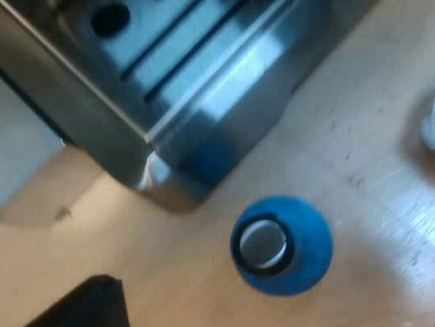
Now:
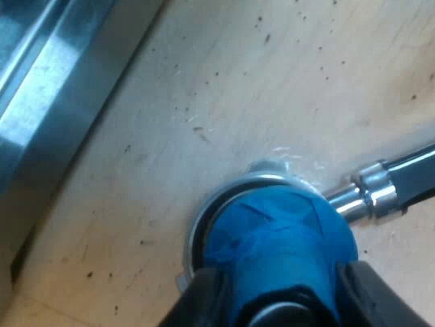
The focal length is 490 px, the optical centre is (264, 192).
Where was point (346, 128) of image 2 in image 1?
out of view
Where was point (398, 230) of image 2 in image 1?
out of view
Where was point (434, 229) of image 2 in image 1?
out of view
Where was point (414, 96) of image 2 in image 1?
out of view
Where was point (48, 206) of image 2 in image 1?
[320, 61]
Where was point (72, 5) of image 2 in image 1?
out of view
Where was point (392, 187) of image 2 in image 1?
out of view
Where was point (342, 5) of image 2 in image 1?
out of view
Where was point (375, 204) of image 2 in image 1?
out of view
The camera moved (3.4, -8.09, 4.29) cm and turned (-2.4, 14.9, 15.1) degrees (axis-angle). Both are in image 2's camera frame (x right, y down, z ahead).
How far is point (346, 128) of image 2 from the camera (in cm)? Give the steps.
In image 1: out of view, so can't triangulate
Depth ~ 22.4 cm
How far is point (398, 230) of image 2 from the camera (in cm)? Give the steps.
In image 1: out of view, so can't triangulate
Depth ~ 22.2 cm
